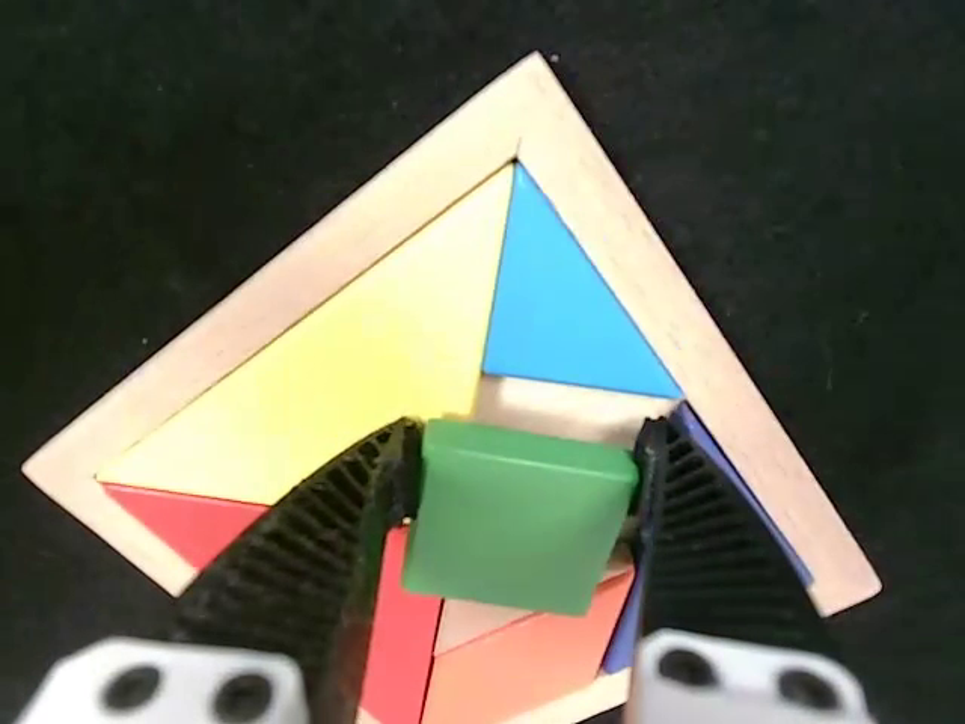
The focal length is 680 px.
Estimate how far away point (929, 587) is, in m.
0.148
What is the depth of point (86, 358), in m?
0.126
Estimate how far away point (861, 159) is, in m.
0.113
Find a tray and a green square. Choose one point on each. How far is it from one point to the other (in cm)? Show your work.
Tray: at (605, 166), depth ≈ 11.0 cm
Green square: at (517, 522), depth ≈ 12.4 cm
Gap in the image plane ≈ 6.2 cm
Depth gap = 12.4 - 11.0 = 1.4 cm
Total distance = √(gap in the image plane² + depth gap²) = √(6.2² + 1.4²) = 6.4 cm
